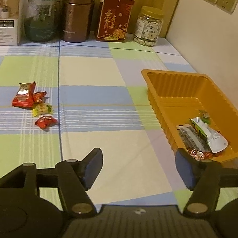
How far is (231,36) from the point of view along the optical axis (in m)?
0.476

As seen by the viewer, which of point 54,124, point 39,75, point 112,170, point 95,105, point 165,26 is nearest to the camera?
point 112,170

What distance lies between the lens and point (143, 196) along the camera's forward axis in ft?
0.994

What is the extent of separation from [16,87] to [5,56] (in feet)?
0.547

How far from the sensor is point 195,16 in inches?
24.25

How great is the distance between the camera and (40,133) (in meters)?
0.354

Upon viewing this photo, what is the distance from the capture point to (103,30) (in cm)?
63.1

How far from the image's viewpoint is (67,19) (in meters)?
0.573

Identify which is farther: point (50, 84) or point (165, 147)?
point (50, 84)

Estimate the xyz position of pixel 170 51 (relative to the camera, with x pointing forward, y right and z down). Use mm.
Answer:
(719, 196, -261)

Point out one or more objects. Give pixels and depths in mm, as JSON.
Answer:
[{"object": "desk cloth", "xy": [92, 84], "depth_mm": 484}, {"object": "dark red box", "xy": [115, 19], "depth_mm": 613}, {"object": "orange ribbed tray", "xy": [200, 93], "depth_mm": 515}]

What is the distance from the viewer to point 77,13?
1.836 feet

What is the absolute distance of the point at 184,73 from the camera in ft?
1.589

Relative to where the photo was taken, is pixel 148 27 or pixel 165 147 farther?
pixel 148 27

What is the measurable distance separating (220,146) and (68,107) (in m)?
0.328

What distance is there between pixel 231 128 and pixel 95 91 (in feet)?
1.117

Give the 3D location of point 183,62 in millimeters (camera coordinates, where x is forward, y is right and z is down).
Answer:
(677, 234, -208)

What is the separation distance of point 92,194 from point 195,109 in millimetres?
345
